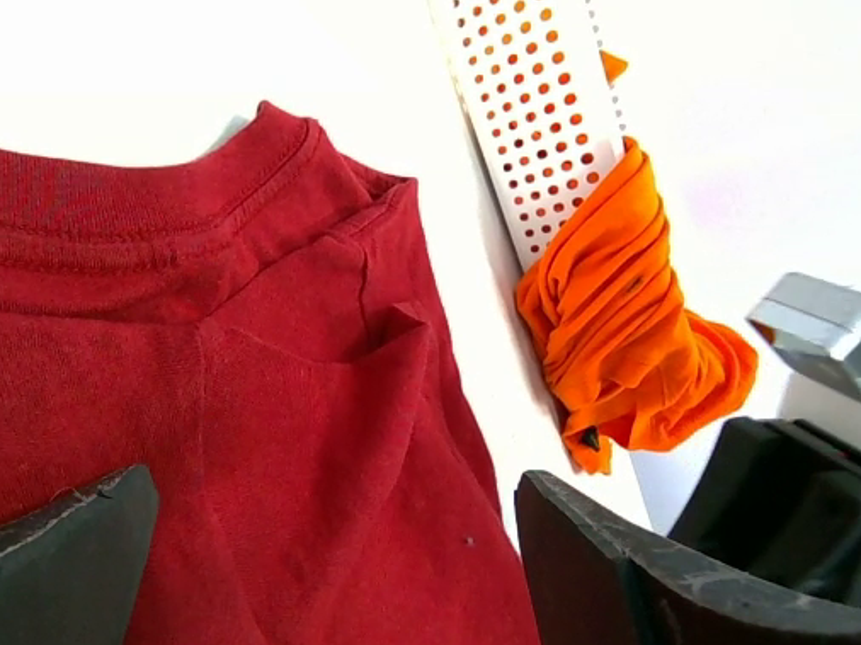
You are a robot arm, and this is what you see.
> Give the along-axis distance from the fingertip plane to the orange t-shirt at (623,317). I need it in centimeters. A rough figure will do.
Approximately 22 cm.
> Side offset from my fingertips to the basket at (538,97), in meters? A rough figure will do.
0.11 m right, more or less.
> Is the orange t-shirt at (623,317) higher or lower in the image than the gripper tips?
The orange t-shirt at (623,317) is higher in the image.
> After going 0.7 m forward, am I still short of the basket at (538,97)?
no
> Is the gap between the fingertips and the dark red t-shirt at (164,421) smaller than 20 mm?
no
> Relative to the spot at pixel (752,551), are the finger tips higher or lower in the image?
The finger tips are higher in the image.
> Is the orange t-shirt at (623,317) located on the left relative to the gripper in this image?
no
